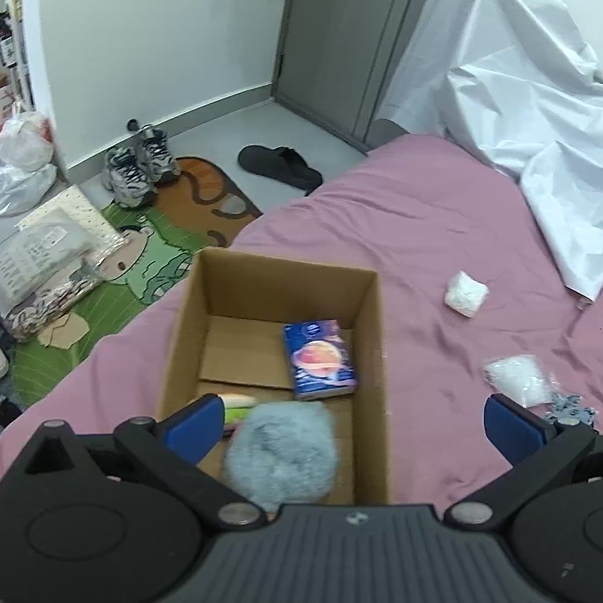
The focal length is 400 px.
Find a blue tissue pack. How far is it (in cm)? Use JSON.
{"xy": [320, 364], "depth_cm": 33.3}
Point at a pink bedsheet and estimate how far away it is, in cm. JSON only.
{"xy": [420, 212], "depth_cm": 52.1}
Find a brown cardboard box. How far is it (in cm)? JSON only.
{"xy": [240, 301], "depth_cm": 34.7}
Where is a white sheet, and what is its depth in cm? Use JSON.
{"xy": [498, 70], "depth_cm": 62.0}
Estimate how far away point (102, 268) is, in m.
0.853
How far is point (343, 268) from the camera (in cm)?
31.7
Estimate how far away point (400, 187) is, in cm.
54.3
